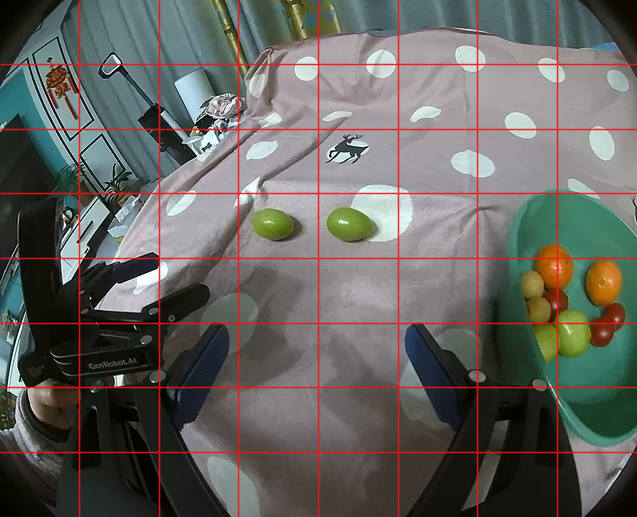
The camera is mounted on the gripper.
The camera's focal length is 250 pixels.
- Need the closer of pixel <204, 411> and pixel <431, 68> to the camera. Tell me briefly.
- Pixel <204, 411> is nearer.
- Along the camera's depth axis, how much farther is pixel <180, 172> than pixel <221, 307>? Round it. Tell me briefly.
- My estimate is 23 cm.
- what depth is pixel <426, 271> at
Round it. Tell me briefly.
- About 20 cm from the camera.
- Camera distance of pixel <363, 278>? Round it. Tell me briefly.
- 22 cm from the camera.
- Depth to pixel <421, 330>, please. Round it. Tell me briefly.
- The depth is 10 cm.
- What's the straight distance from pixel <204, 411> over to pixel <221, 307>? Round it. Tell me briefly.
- Around 11 cm.
